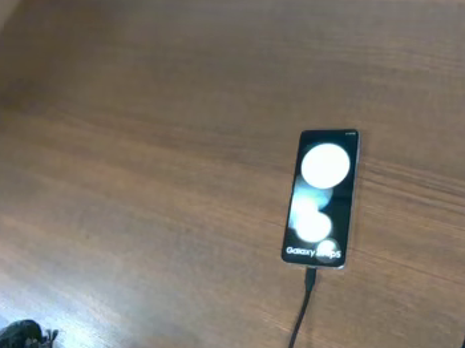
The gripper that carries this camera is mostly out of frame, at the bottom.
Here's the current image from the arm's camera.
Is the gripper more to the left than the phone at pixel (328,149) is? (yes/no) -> yes
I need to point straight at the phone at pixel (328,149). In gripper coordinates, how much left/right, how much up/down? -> 8.3 cm right and 9.7 cm down
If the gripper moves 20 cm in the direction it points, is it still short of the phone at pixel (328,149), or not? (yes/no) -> yes
